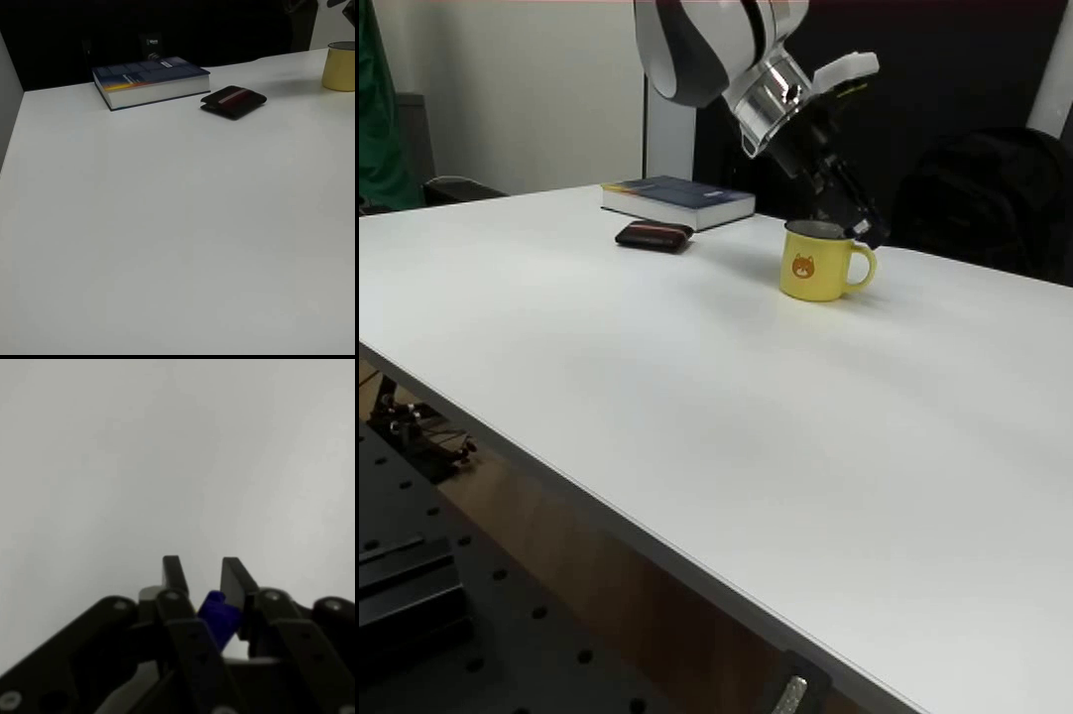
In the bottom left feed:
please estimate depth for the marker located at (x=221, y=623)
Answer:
The camera is 13.8 cm from the marker located at (x=221, y=623).
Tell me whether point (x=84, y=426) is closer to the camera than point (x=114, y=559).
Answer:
No
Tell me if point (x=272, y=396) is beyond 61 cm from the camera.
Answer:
No
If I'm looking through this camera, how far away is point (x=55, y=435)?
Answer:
Estimated at 34.4 cm.
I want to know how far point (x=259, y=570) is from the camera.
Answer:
Somewhere near 27.6 cm.
